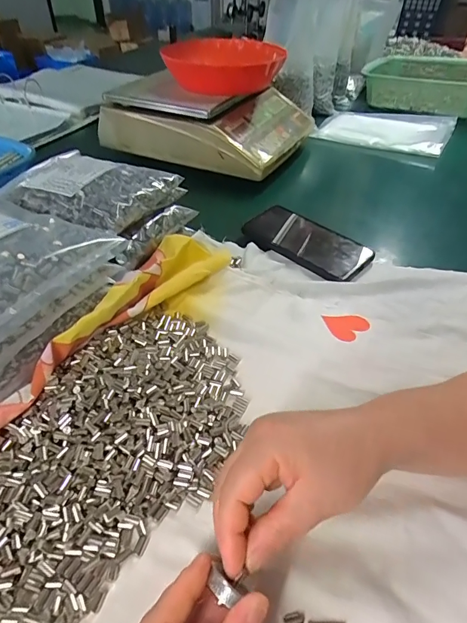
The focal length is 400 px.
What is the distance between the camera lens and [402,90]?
36.34 inches

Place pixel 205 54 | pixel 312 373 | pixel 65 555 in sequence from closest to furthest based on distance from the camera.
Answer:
pixel 65 555 < pixel 312 373 < pixel 205 54

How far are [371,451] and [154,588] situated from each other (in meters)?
0.16

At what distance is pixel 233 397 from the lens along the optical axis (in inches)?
13.66

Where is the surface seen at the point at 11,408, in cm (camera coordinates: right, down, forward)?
(-16.8, 7.3, 30.3)

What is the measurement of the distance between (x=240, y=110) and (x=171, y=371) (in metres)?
0.49

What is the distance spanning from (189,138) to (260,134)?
4.60 inches

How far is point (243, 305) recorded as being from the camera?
1.422 ft

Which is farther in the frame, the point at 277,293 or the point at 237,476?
the point at 277,293

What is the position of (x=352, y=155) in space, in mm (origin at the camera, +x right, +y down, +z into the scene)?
(233, -306, 788)

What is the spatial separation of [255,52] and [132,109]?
0.24 meters

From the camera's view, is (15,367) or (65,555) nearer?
(65,555)

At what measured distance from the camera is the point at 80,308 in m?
0.37

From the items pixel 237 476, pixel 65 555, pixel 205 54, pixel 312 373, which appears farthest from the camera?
pixel 205 54

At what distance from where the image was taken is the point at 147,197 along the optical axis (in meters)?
0.44

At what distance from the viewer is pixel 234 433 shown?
319 mm

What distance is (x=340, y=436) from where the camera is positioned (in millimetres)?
231

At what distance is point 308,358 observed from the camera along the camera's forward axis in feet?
1.24

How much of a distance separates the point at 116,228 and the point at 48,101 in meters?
0.68

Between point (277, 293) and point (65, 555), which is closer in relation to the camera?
point (65, 555)

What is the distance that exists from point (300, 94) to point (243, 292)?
56.5 cm

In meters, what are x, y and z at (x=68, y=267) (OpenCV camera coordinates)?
(-0.140, -0.037, 0.341)

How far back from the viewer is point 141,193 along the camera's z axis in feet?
1.41
